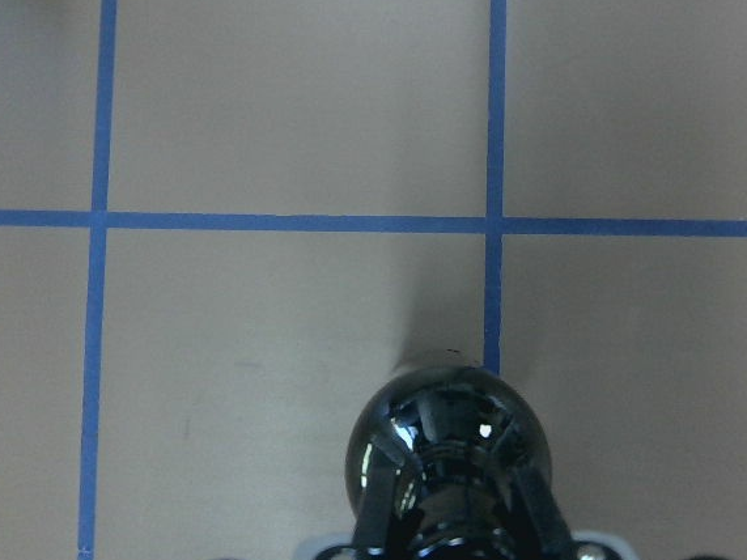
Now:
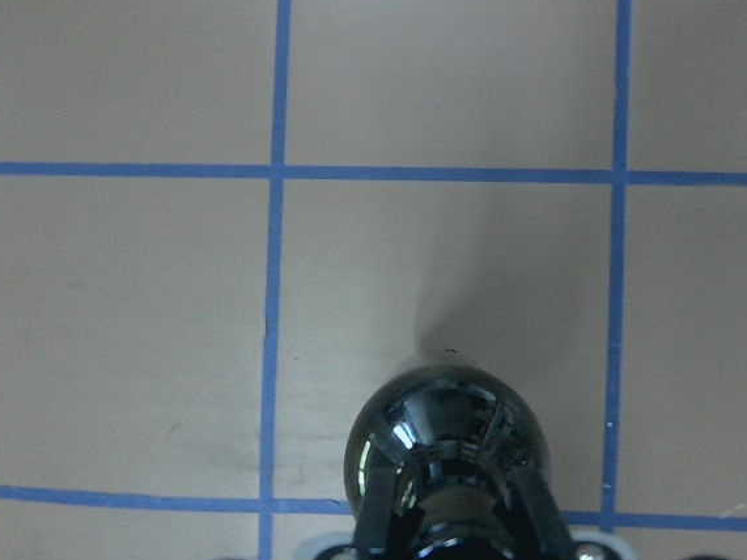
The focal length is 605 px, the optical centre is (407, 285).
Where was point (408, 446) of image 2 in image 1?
moved
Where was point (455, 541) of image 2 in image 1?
moved
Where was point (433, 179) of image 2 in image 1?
[683, 236]
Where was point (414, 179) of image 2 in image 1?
[660, 236]
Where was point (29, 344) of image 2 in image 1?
[190, 436]
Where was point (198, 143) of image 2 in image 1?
[399, 192]
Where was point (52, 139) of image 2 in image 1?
[220, 187]
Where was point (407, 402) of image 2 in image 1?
moved
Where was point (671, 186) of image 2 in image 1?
out of view
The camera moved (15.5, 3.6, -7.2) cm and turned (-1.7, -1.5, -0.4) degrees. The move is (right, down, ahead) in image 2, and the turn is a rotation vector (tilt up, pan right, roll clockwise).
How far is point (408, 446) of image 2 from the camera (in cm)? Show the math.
Same point in image 1: it moved, so can't triangulate
Estimated depth ≈ 18.8 cm
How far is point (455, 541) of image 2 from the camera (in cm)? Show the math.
Same point in image 1: it moved, so can't triangulate
Estimated depth ≈ 12.4 cm
